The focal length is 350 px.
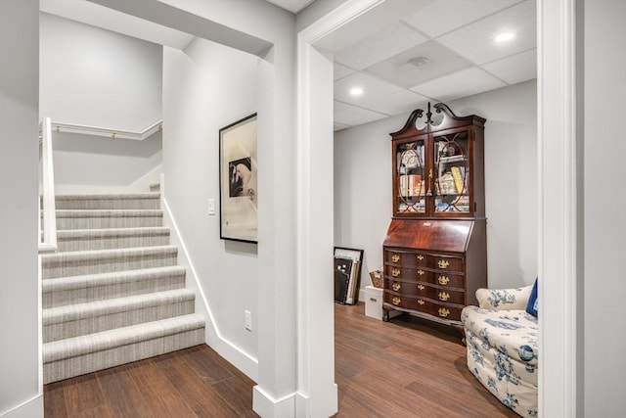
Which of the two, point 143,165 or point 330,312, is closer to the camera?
point 330,312

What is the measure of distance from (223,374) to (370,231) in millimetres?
2543

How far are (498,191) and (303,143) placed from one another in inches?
89.0

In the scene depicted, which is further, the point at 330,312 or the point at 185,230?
the point at 185,230

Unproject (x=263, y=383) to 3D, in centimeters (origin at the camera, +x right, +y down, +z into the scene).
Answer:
(-28, 98, 196)

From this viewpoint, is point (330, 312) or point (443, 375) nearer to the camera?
point (330, 312)

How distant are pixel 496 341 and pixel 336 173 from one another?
312cm

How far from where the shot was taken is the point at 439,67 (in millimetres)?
2682

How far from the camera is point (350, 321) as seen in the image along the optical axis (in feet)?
12.0

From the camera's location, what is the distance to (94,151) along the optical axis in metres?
4.45

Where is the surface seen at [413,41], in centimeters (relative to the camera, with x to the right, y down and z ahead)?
(66, -110, 228)

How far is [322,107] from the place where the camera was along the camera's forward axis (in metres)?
1.91

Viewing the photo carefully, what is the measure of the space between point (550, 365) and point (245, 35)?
184cm

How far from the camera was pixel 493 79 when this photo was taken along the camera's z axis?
9.73 ft

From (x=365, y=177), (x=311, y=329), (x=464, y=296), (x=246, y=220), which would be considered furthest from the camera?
(x=365, y=177)

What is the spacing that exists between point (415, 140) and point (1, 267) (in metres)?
3.31

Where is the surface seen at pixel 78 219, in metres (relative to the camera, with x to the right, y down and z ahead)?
(-2.21, 0.10, 3.28)

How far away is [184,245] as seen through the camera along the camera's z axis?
3291 mm

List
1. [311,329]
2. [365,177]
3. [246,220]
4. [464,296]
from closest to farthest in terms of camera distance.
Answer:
1. [311,329]
2. [246,220]
3. [464,296]
4. [365,177]

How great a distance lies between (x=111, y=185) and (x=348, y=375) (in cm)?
390

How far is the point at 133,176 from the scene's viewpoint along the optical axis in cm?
473

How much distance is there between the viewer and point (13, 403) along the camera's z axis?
1.34m

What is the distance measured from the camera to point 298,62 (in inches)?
74.9
